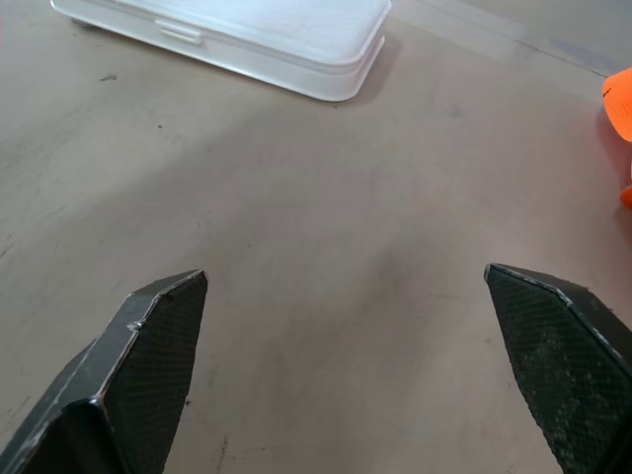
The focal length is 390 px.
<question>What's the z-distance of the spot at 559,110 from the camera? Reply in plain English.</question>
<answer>21.3 cm, roughly.</answer>
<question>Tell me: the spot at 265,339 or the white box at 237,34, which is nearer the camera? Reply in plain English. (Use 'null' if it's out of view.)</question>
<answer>The spot at 265,339 is closest.</answer>
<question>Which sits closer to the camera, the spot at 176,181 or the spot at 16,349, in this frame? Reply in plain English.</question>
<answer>It's the spot at 16,349.</answer>
